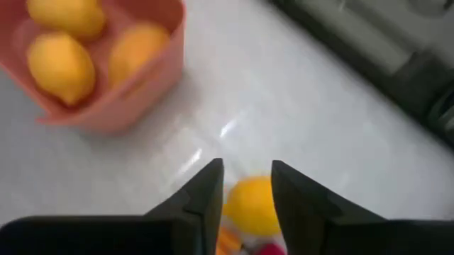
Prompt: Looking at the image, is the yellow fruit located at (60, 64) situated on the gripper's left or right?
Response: left

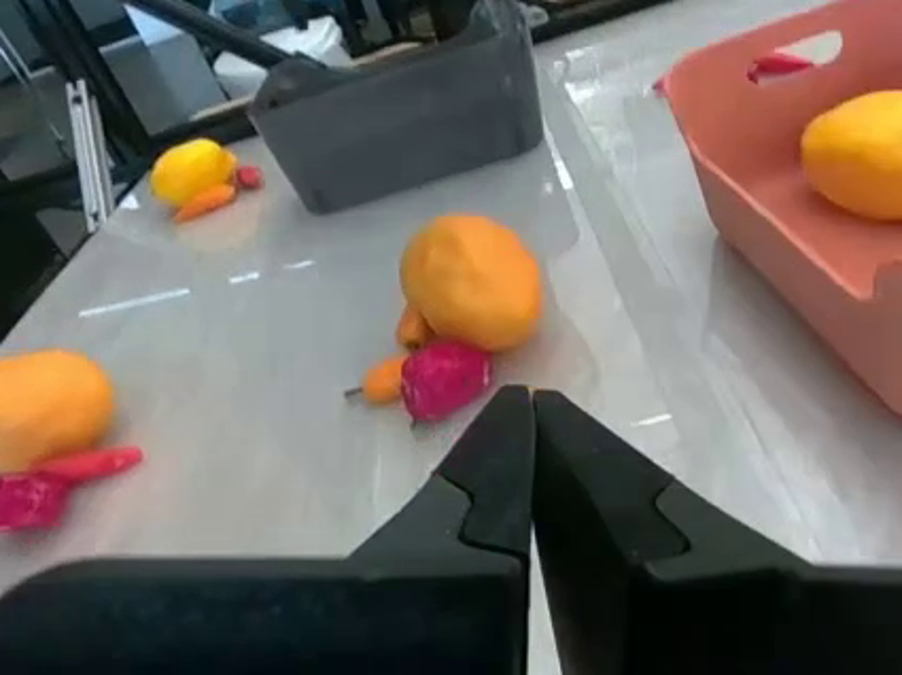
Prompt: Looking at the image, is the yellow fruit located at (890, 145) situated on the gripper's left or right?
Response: right

